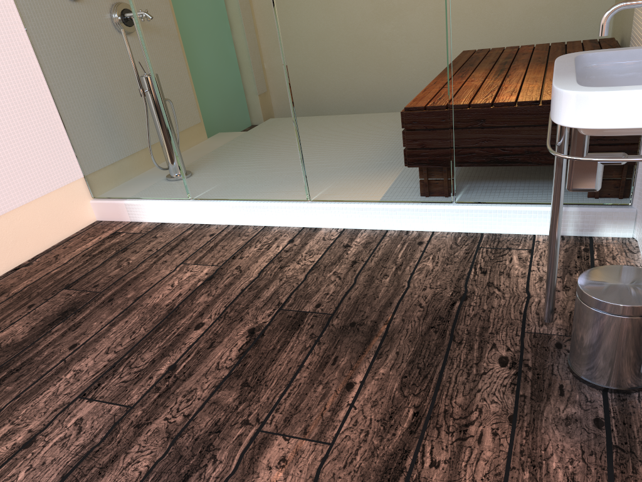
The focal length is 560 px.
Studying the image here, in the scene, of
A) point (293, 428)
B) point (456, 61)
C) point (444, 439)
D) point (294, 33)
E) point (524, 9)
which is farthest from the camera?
point (294, 33)

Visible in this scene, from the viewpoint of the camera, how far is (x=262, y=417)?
1.56 meters

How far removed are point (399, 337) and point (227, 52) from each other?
1487 mm

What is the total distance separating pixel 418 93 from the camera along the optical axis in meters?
2.24

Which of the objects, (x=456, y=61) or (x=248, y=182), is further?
(x=248, y=182)

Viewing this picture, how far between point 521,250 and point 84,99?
2.25 metres

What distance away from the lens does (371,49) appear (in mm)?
2222

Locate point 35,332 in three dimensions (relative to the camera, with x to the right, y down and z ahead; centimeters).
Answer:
(-110, 27, 214)

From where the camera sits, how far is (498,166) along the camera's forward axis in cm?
227

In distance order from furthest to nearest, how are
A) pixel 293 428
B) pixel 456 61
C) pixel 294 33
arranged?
pixel 294 33 > pixel 456 61 > pixel 293 428

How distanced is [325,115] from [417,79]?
433 millimetres

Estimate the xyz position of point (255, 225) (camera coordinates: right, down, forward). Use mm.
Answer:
(-335, -192, 2845)

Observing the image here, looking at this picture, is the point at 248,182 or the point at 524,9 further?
the point at 248,182

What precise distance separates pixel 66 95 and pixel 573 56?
2.41m

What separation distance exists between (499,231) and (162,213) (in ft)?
5.76

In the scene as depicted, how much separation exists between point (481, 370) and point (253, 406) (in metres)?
0.67

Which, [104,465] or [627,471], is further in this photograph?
[104,465]

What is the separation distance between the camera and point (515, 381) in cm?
155

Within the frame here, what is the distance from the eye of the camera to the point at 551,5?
194 cm

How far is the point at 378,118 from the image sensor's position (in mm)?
2349

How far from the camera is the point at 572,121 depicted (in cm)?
130

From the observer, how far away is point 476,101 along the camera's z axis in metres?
2.18

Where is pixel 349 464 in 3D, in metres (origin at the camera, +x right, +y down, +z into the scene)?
(0.07, 0.50, 1.38)
